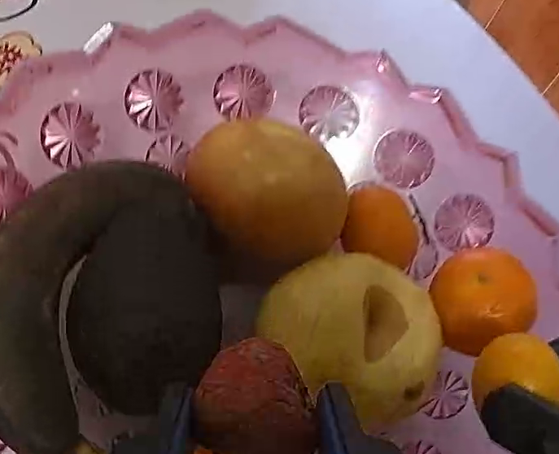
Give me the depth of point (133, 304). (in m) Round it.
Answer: 0.16 m
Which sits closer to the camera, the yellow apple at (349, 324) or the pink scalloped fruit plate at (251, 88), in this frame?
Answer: The yellow apple
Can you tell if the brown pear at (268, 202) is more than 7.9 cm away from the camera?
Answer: Yes
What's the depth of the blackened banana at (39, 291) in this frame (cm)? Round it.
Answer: 15 cm
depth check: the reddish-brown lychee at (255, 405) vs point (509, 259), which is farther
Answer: Point (509, 259)
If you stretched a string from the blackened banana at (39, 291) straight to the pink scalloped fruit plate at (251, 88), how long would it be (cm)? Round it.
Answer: 14 cm
